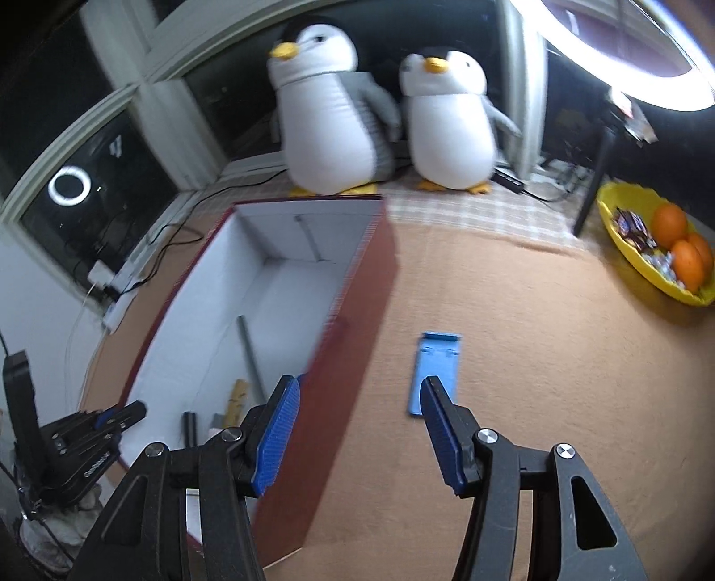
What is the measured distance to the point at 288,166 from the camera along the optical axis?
397 mm

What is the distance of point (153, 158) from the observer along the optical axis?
0.47 meters

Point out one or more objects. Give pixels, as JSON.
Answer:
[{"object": "yellow bowl", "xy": [634, 259]}, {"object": "bright ring light", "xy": [626, 58]}, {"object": "blue flat stand", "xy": [434, 371]}]

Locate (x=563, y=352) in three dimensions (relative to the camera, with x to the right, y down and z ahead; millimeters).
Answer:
(199, 41, 212)

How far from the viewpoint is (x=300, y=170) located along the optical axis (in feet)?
1.25

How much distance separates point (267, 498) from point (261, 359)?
0.583 feet

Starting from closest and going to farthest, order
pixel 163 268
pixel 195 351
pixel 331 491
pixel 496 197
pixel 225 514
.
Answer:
pixel 225 514, pixel 331 491, pixel 195 351, pixel 496 197, pixel 163 268

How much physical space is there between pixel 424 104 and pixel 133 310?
0.60m

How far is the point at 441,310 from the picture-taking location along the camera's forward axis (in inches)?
10.57

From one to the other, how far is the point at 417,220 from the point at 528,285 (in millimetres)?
166

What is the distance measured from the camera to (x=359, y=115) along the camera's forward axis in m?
0.31

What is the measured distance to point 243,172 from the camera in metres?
0.57

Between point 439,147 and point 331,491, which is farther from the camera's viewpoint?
point 439,147

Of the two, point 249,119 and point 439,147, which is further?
point 249,119

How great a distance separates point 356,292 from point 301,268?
165mm

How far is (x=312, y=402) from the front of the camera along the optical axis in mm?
162

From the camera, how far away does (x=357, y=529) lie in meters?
0.18

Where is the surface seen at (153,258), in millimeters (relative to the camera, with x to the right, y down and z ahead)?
(-455, -115, 482)
